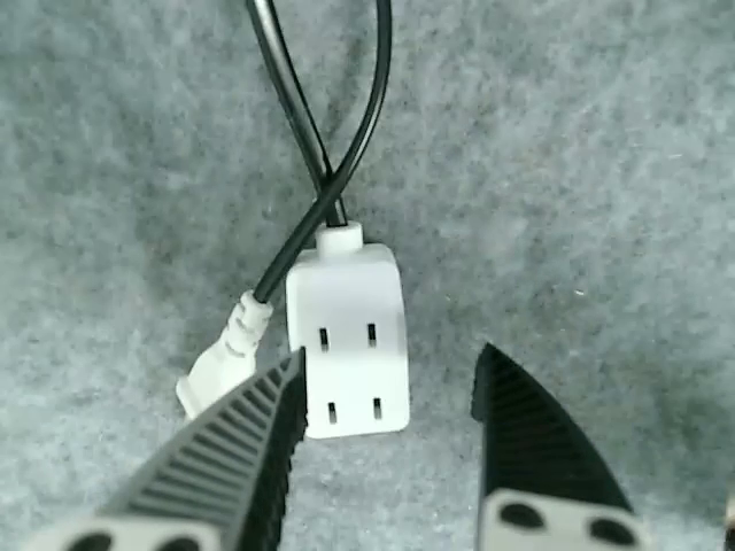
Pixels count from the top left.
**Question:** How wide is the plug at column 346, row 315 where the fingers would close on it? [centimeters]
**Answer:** ~3.1 cm

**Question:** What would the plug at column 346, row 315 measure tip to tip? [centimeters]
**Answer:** ~5.8 cm

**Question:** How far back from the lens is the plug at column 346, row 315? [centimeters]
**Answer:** ~13.4 cm

